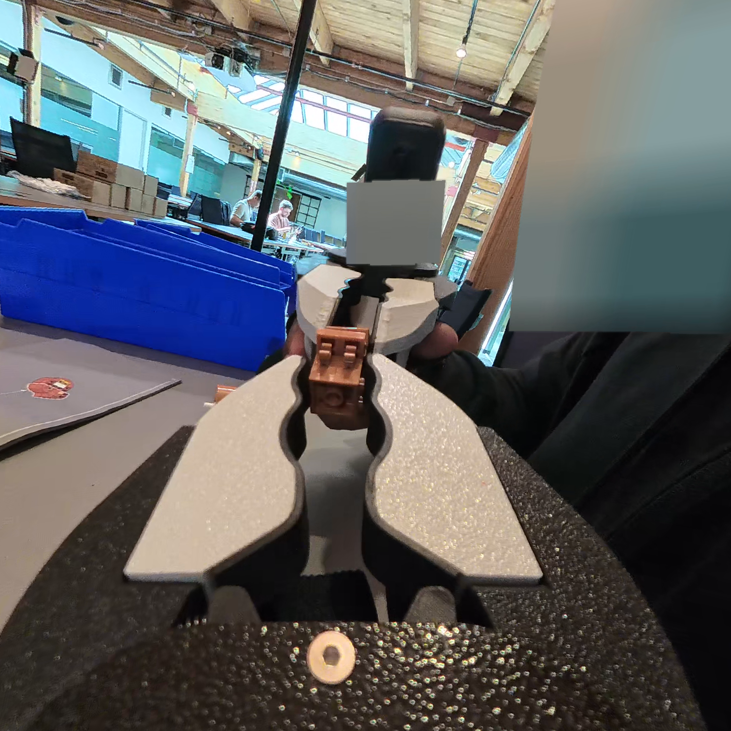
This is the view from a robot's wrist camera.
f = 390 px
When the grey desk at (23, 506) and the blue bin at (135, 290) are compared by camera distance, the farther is the blue bin.
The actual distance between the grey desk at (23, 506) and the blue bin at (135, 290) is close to twenty-six centimetres.
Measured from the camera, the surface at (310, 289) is eighteen centimetres away.
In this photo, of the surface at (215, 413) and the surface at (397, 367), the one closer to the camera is the surface at (215, 413).
